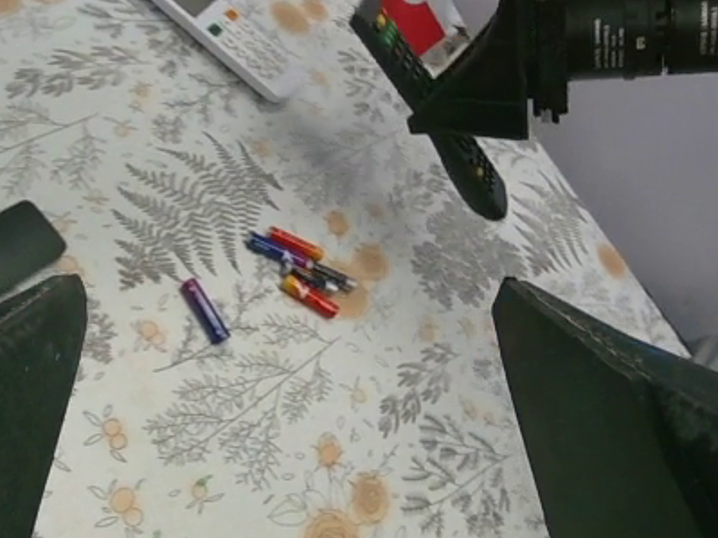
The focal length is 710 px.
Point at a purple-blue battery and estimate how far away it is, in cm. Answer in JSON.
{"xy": [197, 299], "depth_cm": 42.7}
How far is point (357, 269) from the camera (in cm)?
52.3
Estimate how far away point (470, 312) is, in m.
0.567
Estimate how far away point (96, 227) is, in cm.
42.2
